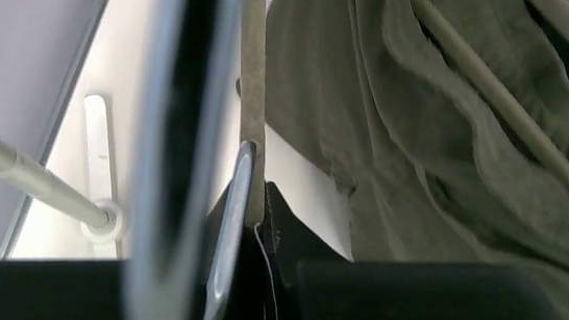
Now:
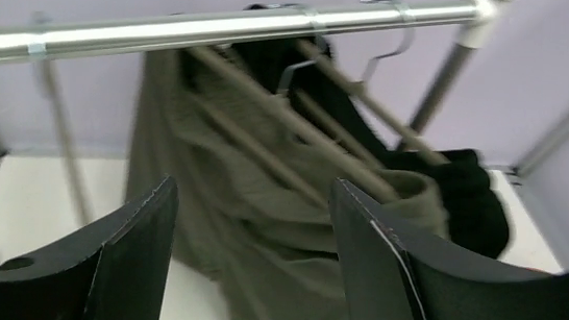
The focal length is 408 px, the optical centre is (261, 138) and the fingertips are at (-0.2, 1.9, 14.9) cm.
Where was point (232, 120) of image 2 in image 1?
[458, 26]
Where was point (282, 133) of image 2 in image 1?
[551, 68]
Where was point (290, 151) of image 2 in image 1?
[555, 104]
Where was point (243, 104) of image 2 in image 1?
out of view
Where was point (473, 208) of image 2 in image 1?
out of view
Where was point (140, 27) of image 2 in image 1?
out of view
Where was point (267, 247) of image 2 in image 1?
[455, 217]
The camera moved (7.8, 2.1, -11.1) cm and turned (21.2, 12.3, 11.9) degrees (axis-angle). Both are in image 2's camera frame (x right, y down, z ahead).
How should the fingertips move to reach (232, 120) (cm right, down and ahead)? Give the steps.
In image 1: (458, 26)
Lens distortion: small
Corrected for the turn = (458, 26) rotated by (-21.2, -12.3, -11.9) degrees = (344, 156)
Shift in x = 344 - 232 = 112 px
Pixels from centre = 344 - 261 = 83 px
Depth = (focal length × move right - pixels from centre × move ahead) / shift = (408 × 7.8 - 83 × (-11.1)) / 112 = (3182.4 - (-921.3)) / 112 = 4103.7 / 112 = 36.6 cm
Right of the camera = (x - centre x) × depth / focal length = (232 - 261) × 36.6 / 408 = -2.6 cm
Down from the camera = (y - centre y) × depth / focal length = (120 - 138) × 36.6 / 408 = -1.6 cm
From the fingertips = (right, down, depth) - fingertips = (-2.6, -1.6, 36.6) - (-0.2, 1.9, 14.9) = (-2.4, -3.5, 21.7) cm
Between the fingers? no
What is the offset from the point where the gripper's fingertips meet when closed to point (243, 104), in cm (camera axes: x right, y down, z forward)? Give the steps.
In image 1: out of view, so can't triangulate
Depth by eye ≈ 36.0 cm
Right of the camera = (x - centre x) × depth / focal length = (243 - 261) × 36.0 / 408 = -1.6 cm
Down from the camera = (y - centre y) × depth / focal length = (104 - 138) × 36.0 / 408 = -3.0 cm
From the fingertips = (right, down, depth) - fingertips = (-1.6, -3.0, 36.0) - (-0.2, 1.9, 14.9) = (-1.4, -4.9, 21.1) cm
Between the fingers? no
